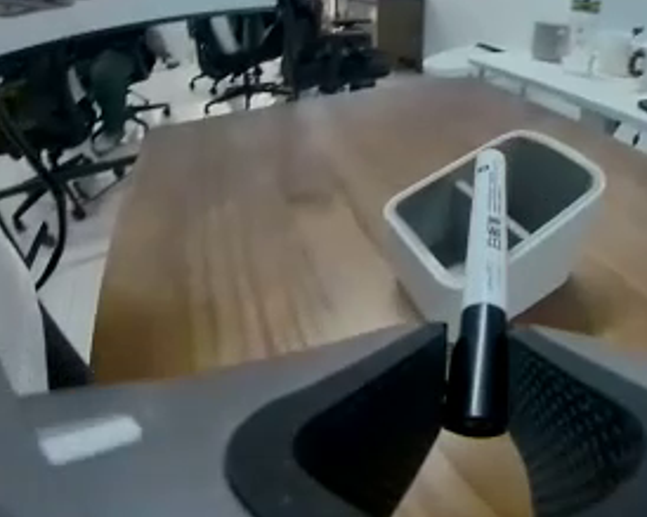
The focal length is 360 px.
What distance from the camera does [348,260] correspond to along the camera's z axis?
0.295m

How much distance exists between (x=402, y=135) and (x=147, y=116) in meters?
3.395

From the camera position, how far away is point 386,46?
9.368 ft

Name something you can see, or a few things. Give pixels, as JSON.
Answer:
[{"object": "marker", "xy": [478, 270]}, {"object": "pen holder", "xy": [428, 232]}]

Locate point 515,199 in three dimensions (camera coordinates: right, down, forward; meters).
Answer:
(0.152, -0.043, 0.258)

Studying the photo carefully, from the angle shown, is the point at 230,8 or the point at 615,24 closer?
the point at 615,24

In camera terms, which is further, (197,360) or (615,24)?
(615,24)

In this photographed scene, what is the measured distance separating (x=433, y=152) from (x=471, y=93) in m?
0.255

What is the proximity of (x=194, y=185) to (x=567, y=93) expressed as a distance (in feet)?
1.951

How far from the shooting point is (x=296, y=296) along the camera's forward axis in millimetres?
278

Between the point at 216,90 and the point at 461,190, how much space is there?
11.926 ft

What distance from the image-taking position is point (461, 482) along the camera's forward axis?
0.165 m

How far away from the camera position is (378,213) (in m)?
0.333

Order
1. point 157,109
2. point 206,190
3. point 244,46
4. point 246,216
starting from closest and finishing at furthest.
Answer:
point 246,216
point 206,190
point 244,46
point 157,109

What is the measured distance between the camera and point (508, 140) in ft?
0.756

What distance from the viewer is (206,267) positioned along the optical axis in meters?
0.318

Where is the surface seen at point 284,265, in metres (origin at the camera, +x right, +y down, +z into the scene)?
(-0.031, 0.006, 0.304)

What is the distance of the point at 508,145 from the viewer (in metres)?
0.233
